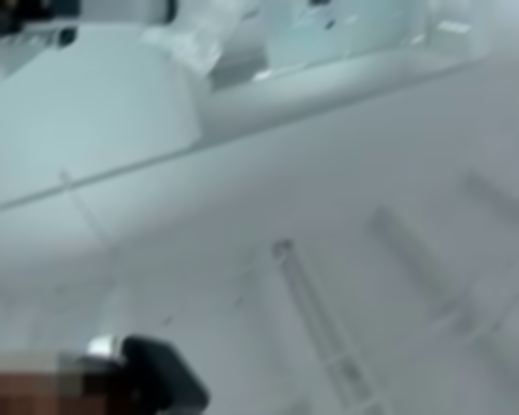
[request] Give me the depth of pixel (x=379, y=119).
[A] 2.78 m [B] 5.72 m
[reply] A
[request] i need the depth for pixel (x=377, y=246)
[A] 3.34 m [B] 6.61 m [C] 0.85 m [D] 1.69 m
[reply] A
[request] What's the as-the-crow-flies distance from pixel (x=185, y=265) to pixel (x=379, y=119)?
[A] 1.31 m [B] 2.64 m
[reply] B
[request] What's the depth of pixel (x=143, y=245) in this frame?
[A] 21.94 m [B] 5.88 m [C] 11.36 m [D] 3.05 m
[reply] D
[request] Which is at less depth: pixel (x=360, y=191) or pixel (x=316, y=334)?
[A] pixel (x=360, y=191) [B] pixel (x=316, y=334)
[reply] B
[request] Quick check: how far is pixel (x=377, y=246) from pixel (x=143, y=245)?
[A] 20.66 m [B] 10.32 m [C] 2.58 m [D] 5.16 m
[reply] C
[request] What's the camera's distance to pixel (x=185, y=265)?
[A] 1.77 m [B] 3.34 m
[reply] B
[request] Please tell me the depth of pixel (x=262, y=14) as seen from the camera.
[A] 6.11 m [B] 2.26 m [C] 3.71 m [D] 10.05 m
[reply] C
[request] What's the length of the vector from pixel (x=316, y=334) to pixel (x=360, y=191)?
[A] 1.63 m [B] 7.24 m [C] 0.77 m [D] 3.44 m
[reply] A
